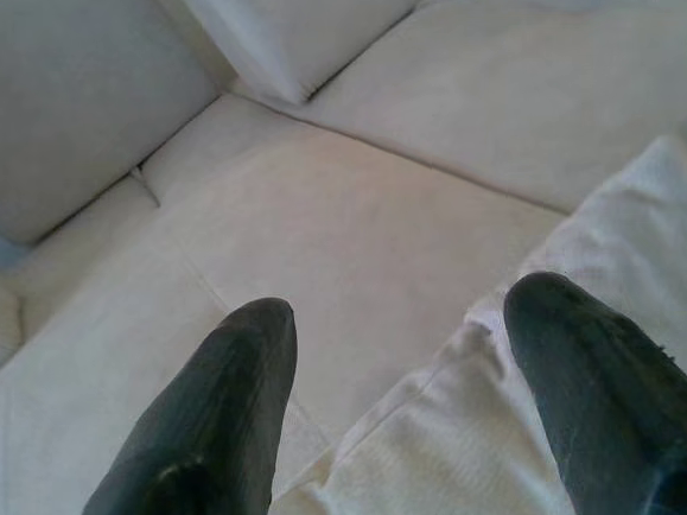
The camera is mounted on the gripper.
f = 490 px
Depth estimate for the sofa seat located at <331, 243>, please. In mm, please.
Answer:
That's 538 mm.
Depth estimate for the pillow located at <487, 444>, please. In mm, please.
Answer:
That's 199 mm.
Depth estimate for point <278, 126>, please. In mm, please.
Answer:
That's 854 mm.
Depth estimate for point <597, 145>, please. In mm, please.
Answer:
That's 462 mm.
